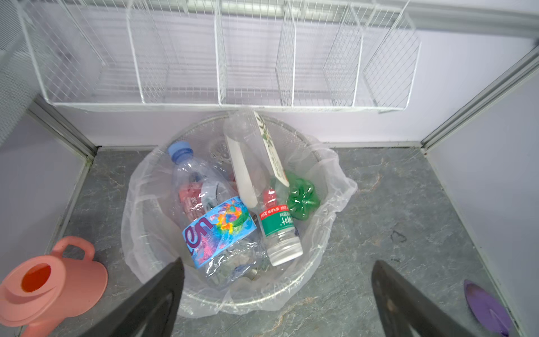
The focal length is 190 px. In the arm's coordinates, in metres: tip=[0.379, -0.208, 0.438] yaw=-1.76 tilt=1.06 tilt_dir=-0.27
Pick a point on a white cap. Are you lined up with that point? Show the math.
White cap: at (287, 249)
Spot straight below the gripper: (253, 290)
Gap right in the image ≈ 0.038 m
Gap up in the image ≈ 0.038 m
Image right, in the arm's axes = (cos(yaw), sin(yaw)) = (cos(-1.76), sin(-1.76)) = (-0.188, -0.982)
Image up, in the arm's axes = (-sin(yaw), cos(yaw)) = (0.982, -0.188)
Move = gap right · image right + gap up · image up = 0.038 · (-0.188, -0.982) + 0.038 · (0.982, -0.188) = (0.030, -0.044) m
New position = tip + move = (0.379, -0.208) + (0.030, -0.044) = (0.409, -0.252) m
Distance to move = √(0.030² + (-0.044)²) = 0.053 m
Lined up (within 0.02 m)? 0.053 ≥ 0.02, so no
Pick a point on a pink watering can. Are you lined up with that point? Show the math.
Pink watering can: at (53, 288)
Spot straight below the gripper: (253, 290)
Gap right in the image ≈ -0.322 m
Gap up in the image ≈ 0.010 m
Image right, in the arm's axes = (cos(yaw), sin(yaw)) = (cos(-1.76), sin(-1.76)) = (-0.188, -0.982)
Image up, in the arm's axes = (-sin(yaw), cos(yaw)) = (0.982, -0.188)
Move = gap right · image right + gap up · image up = -0.322 · (-0.188, -0.982) + 0.010 · (0.982, -0.188) = (0.070, 0.314) m
New position = tip + move = (0.379, -0.208) + (0.070, 0.314) = (0.449, 0.106) m
Distance to move = √(0.070² + 0.314²) = 0.322 m
Lined up (within 0.02 m)? 0.322 ≥ 0.02, so no
